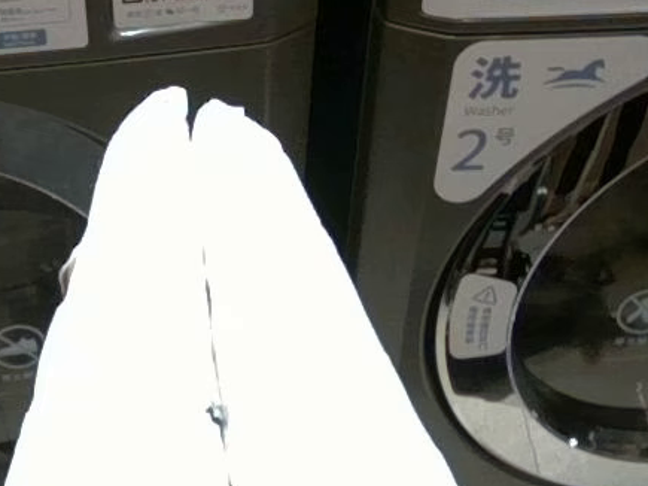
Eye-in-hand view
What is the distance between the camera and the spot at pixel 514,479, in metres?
1.115 metres
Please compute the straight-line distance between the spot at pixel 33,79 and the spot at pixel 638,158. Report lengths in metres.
0.497 metres
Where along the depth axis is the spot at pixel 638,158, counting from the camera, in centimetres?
86.9 centimetres
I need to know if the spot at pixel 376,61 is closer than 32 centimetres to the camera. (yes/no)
no
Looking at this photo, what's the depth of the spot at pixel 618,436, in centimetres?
110.5 centimetres
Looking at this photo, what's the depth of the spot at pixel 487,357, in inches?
38.6 inches
